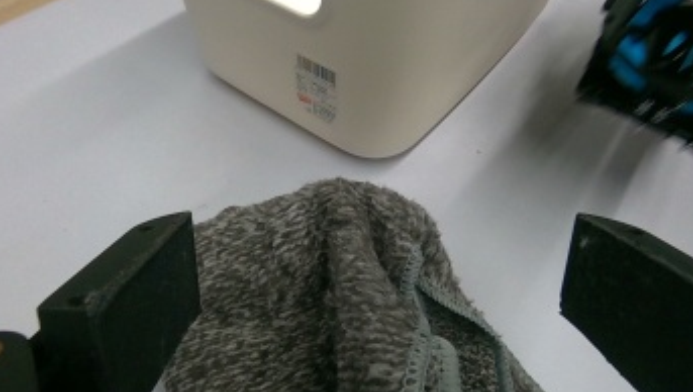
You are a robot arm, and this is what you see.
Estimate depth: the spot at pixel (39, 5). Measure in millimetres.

That's 361 millimetres.

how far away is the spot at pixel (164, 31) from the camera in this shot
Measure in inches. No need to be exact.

It's roughly 13 inches from the lens.

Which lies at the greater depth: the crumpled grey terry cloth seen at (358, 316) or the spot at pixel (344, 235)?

the spot at pixel (344, 235)

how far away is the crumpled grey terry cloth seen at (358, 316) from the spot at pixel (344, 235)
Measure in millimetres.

37 millimetres or so.

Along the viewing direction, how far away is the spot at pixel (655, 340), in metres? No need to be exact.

Maybe 0.08 metres.

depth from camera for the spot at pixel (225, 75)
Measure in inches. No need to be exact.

11 inches, roughly.

